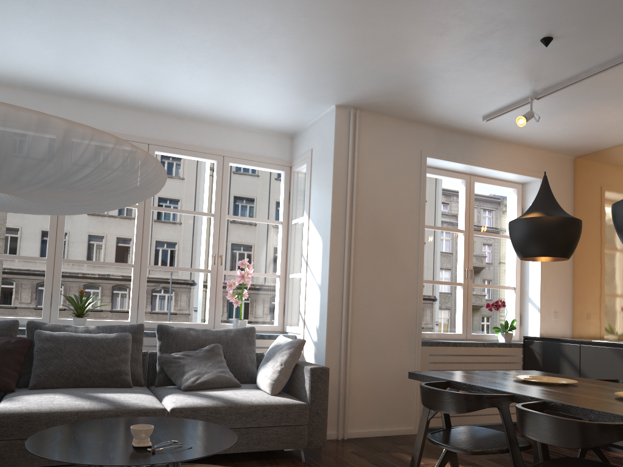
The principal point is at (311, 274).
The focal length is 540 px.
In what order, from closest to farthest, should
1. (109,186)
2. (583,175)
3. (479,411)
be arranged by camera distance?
(109,186) → (479,411) → (583,175)

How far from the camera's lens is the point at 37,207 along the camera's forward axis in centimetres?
241

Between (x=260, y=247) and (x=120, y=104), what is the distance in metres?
50.6

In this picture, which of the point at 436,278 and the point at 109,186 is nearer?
the point at 109,186

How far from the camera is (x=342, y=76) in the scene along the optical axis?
3998mm

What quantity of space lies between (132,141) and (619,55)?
3.82 meters

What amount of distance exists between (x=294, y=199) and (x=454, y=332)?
42867 millimetres

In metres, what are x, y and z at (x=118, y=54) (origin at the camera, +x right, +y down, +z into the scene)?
(-1.37, -1.55, 3.80)

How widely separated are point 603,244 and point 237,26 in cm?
409

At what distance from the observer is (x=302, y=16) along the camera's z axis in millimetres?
3205

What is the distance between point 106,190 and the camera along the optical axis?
2177 millimetres

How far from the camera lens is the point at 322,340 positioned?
4.49 metres

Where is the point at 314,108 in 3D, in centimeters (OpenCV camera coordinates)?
(3, -143, 466)

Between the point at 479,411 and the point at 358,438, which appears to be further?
the point at 479,411

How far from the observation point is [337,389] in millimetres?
4448

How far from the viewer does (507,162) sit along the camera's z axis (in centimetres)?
533

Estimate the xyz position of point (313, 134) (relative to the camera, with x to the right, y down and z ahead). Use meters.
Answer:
(0.01, -1.29, 4.97)

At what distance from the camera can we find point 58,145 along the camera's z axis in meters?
1.82

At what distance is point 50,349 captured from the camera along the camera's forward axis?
370 cm

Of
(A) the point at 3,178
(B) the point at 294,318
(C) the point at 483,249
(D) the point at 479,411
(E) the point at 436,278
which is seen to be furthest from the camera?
(C) the point at 483,249

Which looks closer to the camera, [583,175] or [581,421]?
[581,421]

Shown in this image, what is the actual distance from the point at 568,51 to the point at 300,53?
1.75 metres

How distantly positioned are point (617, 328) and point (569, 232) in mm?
2629
